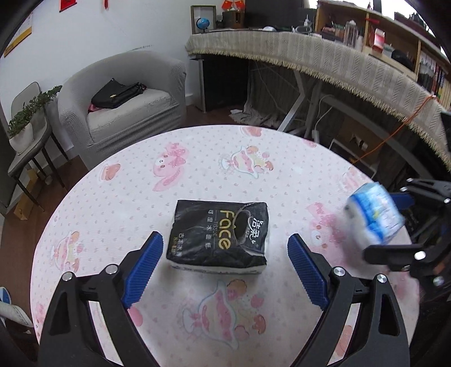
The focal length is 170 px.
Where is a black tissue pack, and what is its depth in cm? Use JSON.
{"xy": [220, 237], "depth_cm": 11.6}
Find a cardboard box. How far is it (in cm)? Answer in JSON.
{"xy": [360, 140], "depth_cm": 74.9}
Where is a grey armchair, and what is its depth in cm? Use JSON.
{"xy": [99, 134], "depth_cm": 64.2}
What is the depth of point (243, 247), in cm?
11.2
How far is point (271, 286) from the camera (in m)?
0.114
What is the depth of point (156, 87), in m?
0.866
